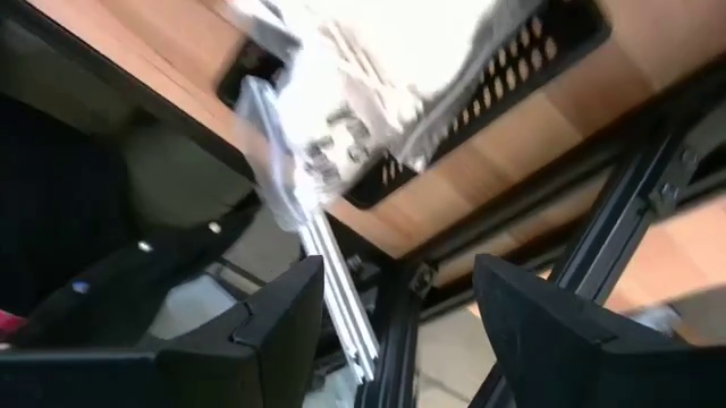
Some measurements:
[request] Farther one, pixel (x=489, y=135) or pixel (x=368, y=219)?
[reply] pixel (x=368, y=219)
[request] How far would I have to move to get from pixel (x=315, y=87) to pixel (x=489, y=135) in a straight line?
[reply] 12.3 centimeters
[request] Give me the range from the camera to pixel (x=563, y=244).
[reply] 25.7 centimeters
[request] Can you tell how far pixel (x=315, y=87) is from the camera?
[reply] 16.5 centimeters
